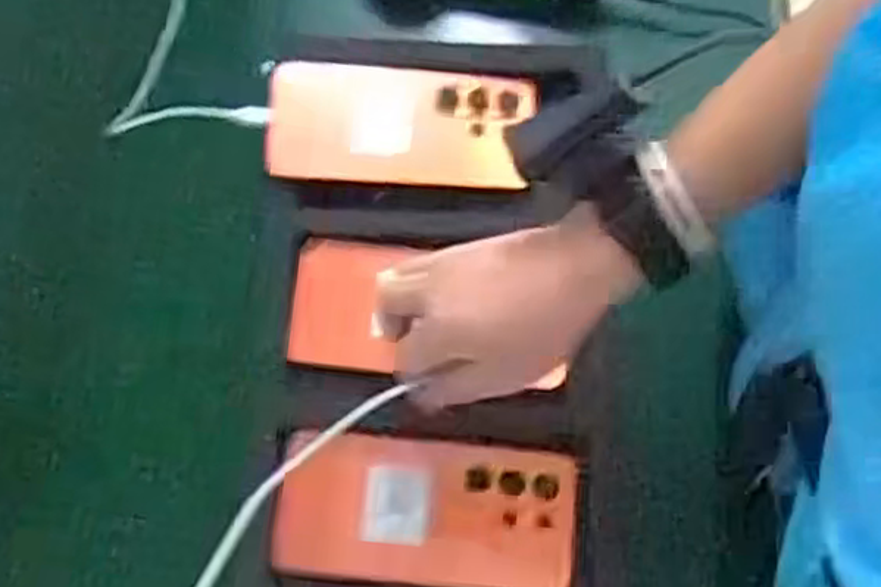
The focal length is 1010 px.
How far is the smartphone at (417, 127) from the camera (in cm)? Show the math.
Edge pixels: (268, 96), (535, 111)
Actual size across the view ≈ 17.5 cm
Size in the image = √((535 - 268)² + (111 - 96)²) = 267 px
Depth = focal length · actual size / size in the image = 1010 · 17.5 / 267 = 66.2 cm
